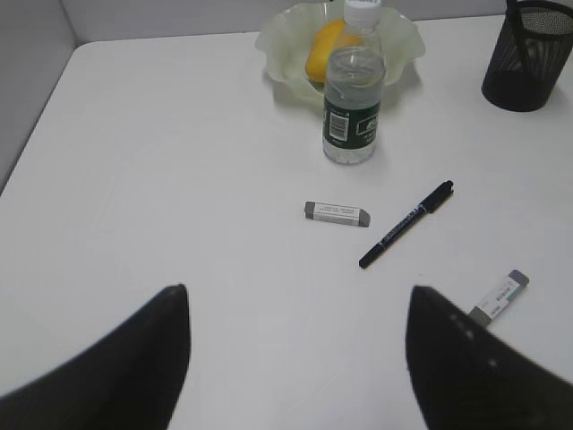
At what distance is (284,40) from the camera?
0.606m

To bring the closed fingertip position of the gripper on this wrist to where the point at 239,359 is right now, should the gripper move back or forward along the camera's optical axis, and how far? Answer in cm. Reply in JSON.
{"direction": "forward", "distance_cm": 23.5}

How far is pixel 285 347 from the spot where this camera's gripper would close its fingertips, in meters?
0.254

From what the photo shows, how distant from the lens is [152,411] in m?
0.094

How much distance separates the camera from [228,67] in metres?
0.629

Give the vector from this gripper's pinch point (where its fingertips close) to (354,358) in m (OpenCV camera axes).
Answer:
(0.051, 0.091, 0.231)

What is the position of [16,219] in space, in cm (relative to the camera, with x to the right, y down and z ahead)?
(-28.0, 2.0, 46.1)

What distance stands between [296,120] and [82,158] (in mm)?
257

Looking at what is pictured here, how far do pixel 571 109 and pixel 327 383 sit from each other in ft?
1.464

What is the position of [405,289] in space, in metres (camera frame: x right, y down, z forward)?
(0.104, 0.080, 0.388)

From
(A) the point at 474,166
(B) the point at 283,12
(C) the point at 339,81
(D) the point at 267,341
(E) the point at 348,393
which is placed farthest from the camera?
(B) the point at 283,12

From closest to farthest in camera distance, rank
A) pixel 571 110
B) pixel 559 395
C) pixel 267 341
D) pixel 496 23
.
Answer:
pixel 559 395
pixel 267 341
pixel 571 110
pixel 496 23

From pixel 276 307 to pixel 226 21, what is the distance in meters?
0.475

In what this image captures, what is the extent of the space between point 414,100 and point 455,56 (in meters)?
0.121

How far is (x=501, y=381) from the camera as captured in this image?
0.244 ft

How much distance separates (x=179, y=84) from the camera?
1.991 feet

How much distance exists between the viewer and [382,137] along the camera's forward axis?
0.518 meters

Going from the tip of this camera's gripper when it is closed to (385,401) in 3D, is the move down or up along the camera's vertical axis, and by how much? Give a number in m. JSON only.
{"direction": "down", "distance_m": 0.115}

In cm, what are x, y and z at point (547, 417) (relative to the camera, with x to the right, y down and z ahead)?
(3.7, 3.1, 6.3)

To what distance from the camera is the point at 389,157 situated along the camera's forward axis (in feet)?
1.631

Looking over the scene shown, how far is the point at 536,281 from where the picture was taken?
388 millimetres

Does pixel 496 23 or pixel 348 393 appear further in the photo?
pixel 496 23

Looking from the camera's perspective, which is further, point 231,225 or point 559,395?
point 231,225

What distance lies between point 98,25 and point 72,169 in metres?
0.283

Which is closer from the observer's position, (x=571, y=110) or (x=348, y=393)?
(x=348, y=393)

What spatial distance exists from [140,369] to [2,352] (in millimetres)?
359

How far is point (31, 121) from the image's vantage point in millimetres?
554
